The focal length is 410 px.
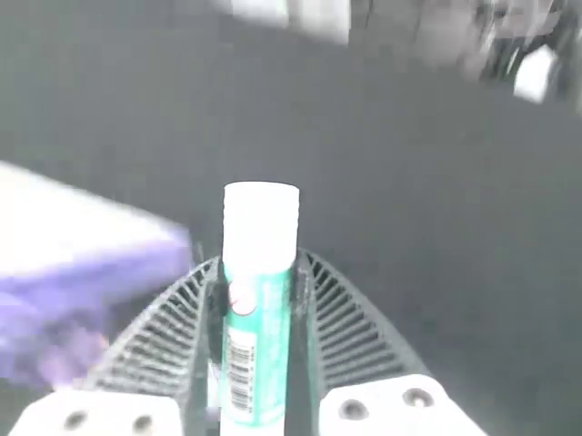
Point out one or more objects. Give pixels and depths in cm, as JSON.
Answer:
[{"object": "green glue stick", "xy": [258, 318], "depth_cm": 12.3}]

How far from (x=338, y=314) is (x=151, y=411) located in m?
0.048

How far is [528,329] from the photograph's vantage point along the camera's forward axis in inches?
10.64

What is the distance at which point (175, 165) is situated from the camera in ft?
1.006

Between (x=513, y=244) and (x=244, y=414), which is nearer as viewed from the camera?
(x=244, y=414)

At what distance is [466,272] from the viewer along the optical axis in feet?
0.924

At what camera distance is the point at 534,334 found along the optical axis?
0.883 ft

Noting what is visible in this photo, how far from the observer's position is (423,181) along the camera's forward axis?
306 millimetres

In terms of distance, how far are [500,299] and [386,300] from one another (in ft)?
0.253

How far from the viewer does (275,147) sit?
31.4 cm

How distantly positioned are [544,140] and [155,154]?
0.296 metres

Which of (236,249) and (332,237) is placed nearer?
(236,249)

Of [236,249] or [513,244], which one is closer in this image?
[236,249]

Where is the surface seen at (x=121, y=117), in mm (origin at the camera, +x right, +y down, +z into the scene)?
(-128, -74, 322)

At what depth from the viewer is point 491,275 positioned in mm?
282

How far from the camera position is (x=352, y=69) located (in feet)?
1.119

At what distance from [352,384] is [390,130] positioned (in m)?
0.266

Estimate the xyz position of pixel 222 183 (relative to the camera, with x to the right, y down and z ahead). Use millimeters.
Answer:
(-46, -21, 302)
